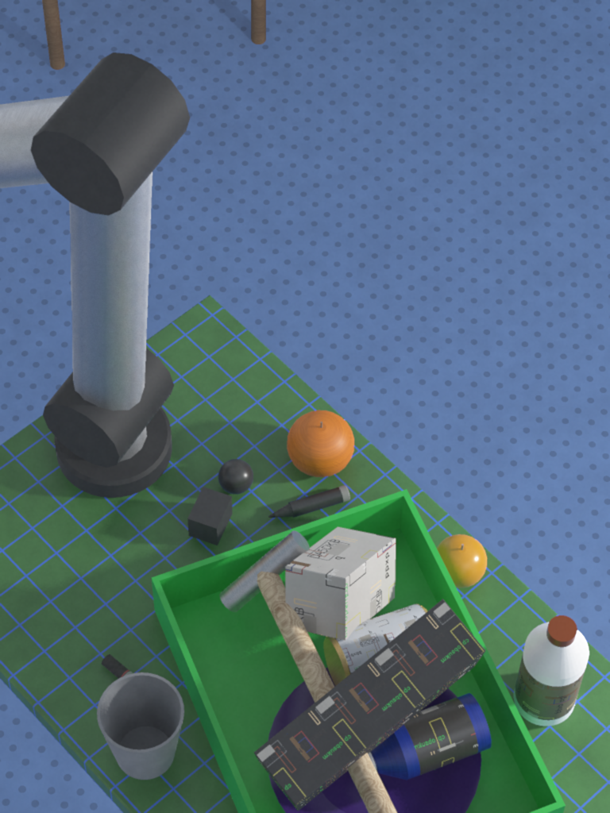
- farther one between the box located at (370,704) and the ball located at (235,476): the ball
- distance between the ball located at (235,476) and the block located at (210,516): 0.06 metres
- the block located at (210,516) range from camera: 2.34 metres
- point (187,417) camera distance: 2.46 metres
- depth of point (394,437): 3.48 metres
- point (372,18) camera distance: 3.99 metres
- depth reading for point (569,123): 3.86 metres
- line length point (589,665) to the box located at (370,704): 0.38 metres
